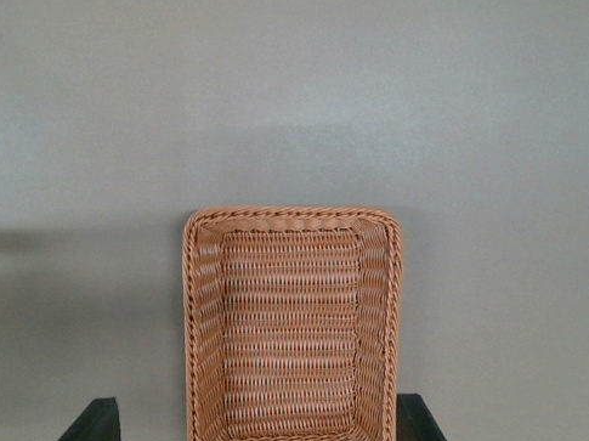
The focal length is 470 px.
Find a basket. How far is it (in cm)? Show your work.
Pixel: (293, 286)
Opposite edges: (186, 347), (396, 347)
Size in the image = 396 - 186 = 210 px
True size ≈ 24.0 cm
Distance from the camera = focal length * true size / size in the image = 470 * 24.0 / 210 = 53.7 cm
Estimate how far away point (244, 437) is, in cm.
60.5
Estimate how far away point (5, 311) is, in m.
0.581
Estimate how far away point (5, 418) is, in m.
0.597
